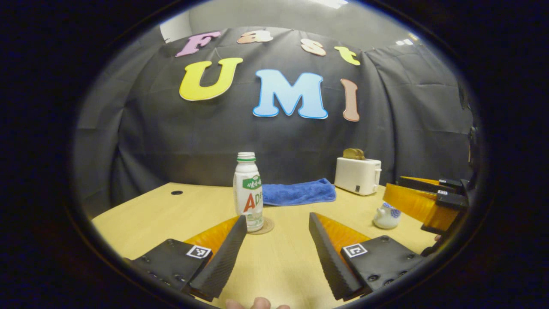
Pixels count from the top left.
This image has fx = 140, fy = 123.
Find the real distance, not the image one, between the coaster seen at (267, 226) and the blue towel seen at (309, 192). Give it in m. Number only. 0.25
Do you know how wide the bottle is? Give it in m. Number only. 0.06
Of the bottle and the white toaster, which lies nearer to the camera? bottle
